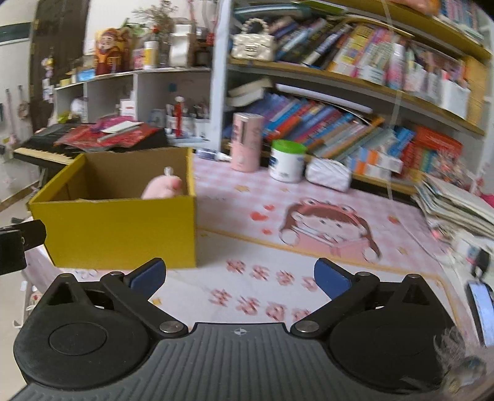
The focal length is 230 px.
Suppose a calibration error shifted a marker from the white quilted pouch at pixel (329, 176) to the plush toy at pixel (162, 188). In which direction is the shift, left or right?
[a] right
[b] left
b
If image x increased to the left instead, would the x of the plush toy at pixel (162, 188) minus the x of the white quilted pouch at pixel (329, 176) be negative or positive?
[a] negative
[b] positive
b
